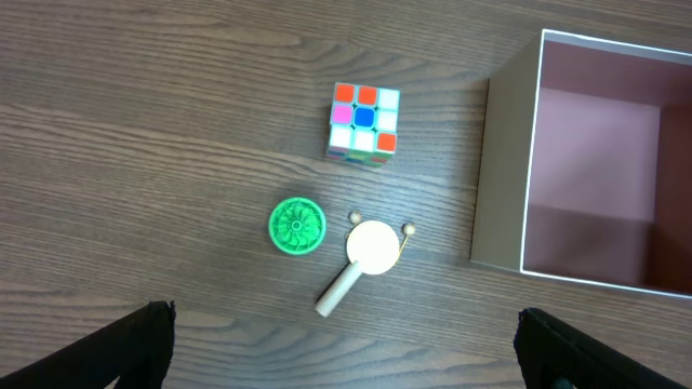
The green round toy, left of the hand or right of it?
left

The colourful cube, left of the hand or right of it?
right

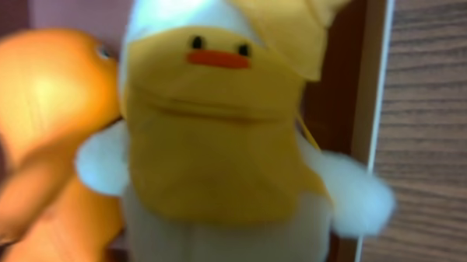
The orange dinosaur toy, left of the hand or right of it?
left

